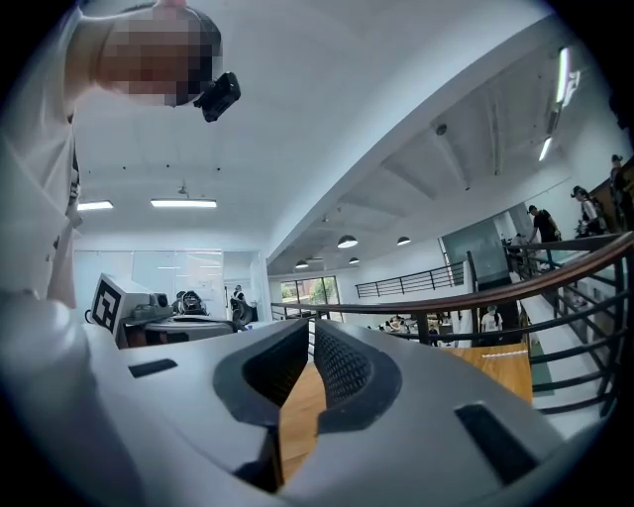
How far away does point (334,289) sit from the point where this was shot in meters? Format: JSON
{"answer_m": 7.39}
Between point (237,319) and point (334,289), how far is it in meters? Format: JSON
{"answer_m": 6.74}
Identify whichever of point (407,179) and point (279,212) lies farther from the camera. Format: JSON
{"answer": "point (407,179)"}
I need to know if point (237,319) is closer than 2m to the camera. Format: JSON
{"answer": true}
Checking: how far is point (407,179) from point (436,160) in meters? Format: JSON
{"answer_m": 0.99}
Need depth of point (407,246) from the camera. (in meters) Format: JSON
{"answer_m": 6.05}
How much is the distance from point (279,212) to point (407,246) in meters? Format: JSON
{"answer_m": 5.69}
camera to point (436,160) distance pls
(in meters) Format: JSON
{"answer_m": 3.07}
